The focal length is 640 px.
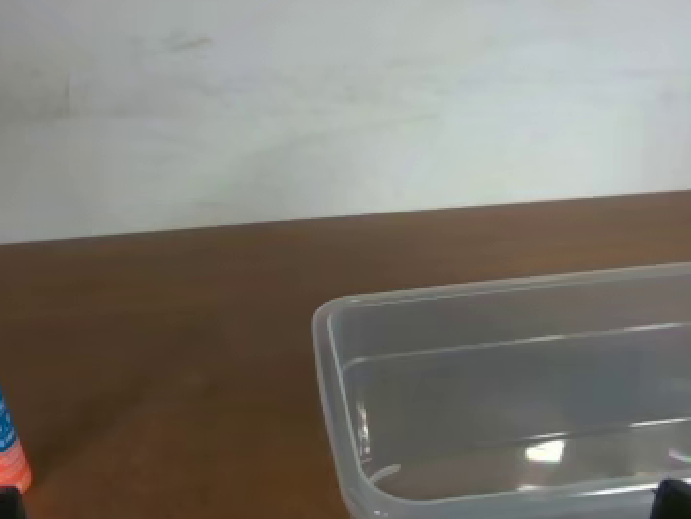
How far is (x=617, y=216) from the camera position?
0.62 meters

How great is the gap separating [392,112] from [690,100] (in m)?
0.30

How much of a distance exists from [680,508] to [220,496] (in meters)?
0.28

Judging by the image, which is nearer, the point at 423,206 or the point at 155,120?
the point at 155,120

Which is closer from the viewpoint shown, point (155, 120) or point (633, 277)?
point (633, 277)

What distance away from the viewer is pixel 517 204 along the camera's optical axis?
0.66 metres

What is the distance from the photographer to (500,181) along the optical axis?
0.65 meters

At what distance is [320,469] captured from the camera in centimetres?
33.5

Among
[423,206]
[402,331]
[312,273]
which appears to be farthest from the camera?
[423,206]

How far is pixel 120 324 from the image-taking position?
0.47 metres

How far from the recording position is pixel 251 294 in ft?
1.67

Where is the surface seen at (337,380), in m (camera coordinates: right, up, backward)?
(-0.003, -0.047, -0.245)

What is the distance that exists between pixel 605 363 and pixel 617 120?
38.0 centimetres

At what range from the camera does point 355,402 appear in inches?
12.33

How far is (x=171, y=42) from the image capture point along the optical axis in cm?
56.0

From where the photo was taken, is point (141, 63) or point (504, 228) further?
point (504, 228)

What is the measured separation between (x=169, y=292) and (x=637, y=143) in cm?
48.5

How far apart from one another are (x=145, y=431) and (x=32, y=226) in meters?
0.34

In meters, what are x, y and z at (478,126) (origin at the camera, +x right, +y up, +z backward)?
(0.130, 0.129, -0.626)

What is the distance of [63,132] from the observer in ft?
1.90

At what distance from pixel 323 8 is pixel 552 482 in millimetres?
431

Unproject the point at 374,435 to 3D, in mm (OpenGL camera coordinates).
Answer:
(16, -93, -332)

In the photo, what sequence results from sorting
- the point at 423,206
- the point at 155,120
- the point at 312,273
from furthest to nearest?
the point at 423,206
the point at 155,120
the point at 312,273
